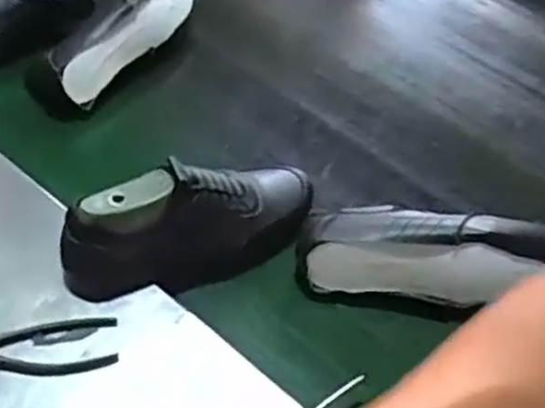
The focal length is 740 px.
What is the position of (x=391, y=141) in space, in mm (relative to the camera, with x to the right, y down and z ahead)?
(152, -80, 959)

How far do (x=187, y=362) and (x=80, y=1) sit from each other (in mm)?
549

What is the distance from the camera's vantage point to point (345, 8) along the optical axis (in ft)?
3.697

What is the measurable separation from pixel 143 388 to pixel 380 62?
1.936 feet

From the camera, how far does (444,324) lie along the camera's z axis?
2.610 ft

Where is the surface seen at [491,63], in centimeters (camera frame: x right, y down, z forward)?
(30.7, -19.8, 106.4)

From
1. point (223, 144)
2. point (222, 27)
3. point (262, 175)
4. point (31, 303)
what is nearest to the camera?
point (31, 303)

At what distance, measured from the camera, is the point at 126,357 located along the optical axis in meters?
0.695

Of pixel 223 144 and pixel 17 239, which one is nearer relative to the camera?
pixel 17 239

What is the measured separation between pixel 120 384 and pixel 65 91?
0.390m

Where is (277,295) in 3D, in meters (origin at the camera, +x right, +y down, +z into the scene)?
(0.005, 0.099, 0.792)

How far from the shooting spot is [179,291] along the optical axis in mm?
769

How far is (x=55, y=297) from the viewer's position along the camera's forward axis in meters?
0.731

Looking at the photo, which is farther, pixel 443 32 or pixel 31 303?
pixel 443 32

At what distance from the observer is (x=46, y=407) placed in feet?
2.170

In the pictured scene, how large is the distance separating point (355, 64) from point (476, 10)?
23.3 cm

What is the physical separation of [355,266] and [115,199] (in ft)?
0.830

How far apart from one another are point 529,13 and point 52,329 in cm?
83.9

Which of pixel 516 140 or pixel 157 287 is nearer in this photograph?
pixel 157 287

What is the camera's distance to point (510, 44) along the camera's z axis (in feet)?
3.575

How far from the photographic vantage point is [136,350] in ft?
2.300

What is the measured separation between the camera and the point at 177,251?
0.763m

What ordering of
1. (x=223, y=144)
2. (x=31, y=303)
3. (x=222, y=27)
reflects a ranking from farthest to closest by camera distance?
(x=222, y=27)
(x=223, y=144)
(x=31, y=303)
